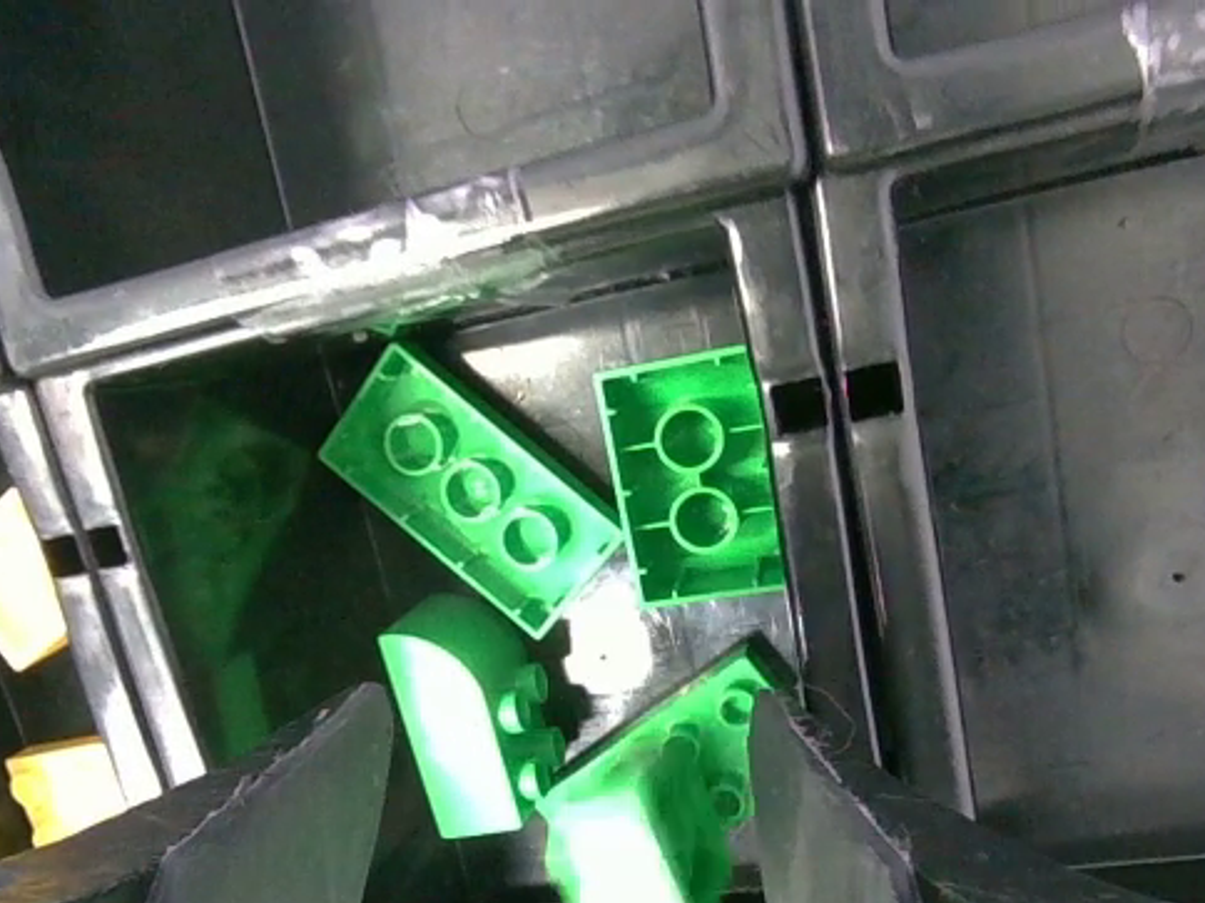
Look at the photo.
In the image, does the studded green lego seen at x=466, y=682 appear up or down from the green brick seen at x=417, y=441?
Down
Is the studded green lego seen at x=466, y=682 broader than 7.1 cm? Return a boolean.
False
Quick check: is the green brick seen at x=417, y=441 too wide for fingers that open to 2 cm? Return a boolean.
True
